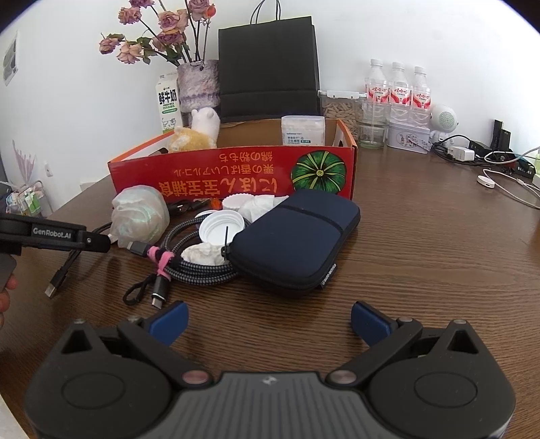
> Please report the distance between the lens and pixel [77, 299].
about 178 millimeters
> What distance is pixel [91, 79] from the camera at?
about 689 millimeters
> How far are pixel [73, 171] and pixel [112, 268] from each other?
about 1291 millimeters
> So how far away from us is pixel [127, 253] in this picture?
about 230 millimeters
